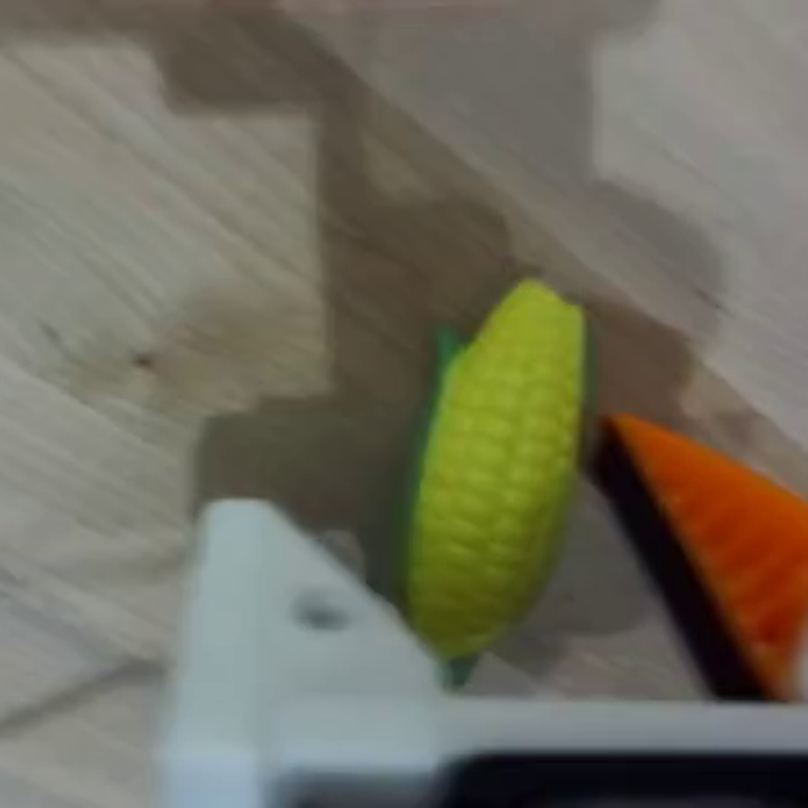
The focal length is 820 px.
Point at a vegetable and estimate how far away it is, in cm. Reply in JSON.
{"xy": [494, 467], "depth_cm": 16.9}
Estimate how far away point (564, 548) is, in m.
0.211
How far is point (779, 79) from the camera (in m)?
0.174
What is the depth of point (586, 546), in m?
0.212
